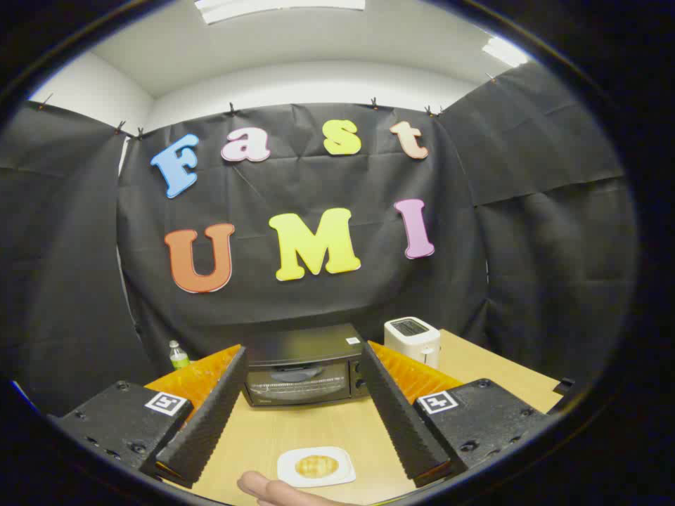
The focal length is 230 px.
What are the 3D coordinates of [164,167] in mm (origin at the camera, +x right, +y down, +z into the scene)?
(-807, -496, 805)

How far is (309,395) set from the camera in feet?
1.524

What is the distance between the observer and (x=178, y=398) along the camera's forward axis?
0.178 feet

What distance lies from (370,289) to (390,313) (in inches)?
6.13

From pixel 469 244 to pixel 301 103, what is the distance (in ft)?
4.080

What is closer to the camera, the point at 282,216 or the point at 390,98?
the point at 282,216

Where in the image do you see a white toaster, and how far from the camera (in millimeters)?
(412, 339), 569 millimeters

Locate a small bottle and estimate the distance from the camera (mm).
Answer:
(178, 355), 496 mm

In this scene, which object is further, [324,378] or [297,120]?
[297,120]

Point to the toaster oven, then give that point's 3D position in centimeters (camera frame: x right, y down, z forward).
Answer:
(303, 365), at (-6.8, 28.6, 44.9)

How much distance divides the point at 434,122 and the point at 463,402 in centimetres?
163.8

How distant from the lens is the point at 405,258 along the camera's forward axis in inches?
38.21

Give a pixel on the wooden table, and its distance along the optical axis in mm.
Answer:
[299,429], 379 mm

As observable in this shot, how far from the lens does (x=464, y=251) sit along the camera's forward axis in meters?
1.061

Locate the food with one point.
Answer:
(316,465)

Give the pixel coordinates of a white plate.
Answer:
[289,469]

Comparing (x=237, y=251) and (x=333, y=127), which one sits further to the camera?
(x=333, y=127)

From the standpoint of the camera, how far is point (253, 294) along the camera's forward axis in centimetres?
82.7

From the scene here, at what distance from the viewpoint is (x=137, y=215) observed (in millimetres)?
730

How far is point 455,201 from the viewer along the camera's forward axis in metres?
1.094

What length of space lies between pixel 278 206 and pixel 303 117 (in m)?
0.604

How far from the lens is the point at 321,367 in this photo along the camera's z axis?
1.498ft

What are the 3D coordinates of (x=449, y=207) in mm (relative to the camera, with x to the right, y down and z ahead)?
(591, -272, 1081)
